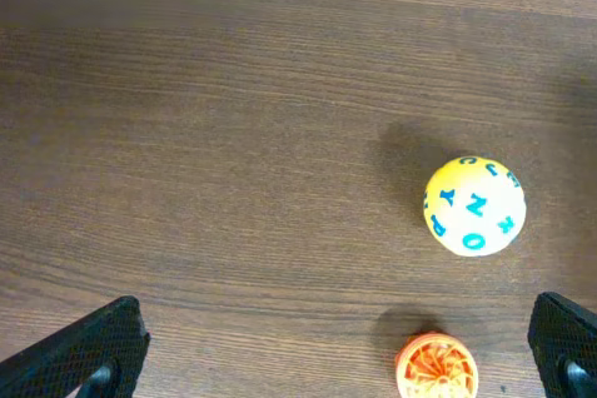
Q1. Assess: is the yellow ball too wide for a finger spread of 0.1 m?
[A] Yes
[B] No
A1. [B]

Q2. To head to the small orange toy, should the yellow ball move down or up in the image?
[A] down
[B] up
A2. [A]

